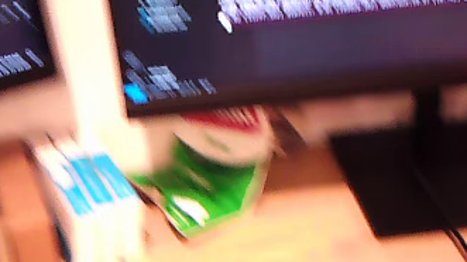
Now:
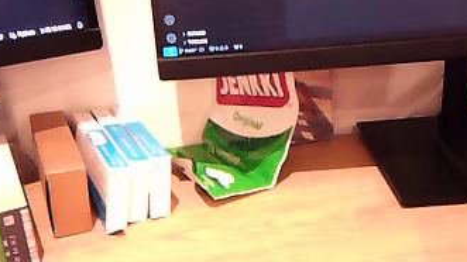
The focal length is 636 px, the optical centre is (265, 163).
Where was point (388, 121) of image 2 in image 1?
[360, 136]
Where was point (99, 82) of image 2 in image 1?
[56, 102]
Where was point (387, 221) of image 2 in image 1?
[362, 259]
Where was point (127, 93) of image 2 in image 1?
[88, 115]
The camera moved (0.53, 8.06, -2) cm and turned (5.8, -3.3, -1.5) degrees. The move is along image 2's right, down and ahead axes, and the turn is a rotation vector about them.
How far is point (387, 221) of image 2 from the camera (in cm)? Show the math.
Same point in image 1: (362, 259)
Lens distortion: small
Corrected for the turn = (362, 259) rotated by (-5.8, 3.3, 1.5) degrees = (399, 331)
Shift in y = 331 − 221 = 110 px
Pixels from centre = 331 − 163 = 168 px
Depth = (focal length × move down − pixels from centre × move ahead) / shift = (636 × 8.06 − 168 × (-2)) / 110 = (5126.16 − (-336)) / 110 = 5462.16 / 110 = 49.7 cm
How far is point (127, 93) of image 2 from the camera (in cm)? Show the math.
Same point in image 1: (88, 115)
Lens distortion: small
Corrected for the turn = (88, 115) rotated by (-5.8, 3.3, 1.5) degrees = (128, 176)
Shift in y = 176 − 93 = 83 px
Pixels from centre = 176 − 163 = 13 px
Depth = (focal length × move down − pixels from centre × move ahead) / shift = (636 × 8.06 − 13 × (-2)) / 83 = (5126.16 − (-26)) / 83 = 5152.16 / 83 = 62.1 cm
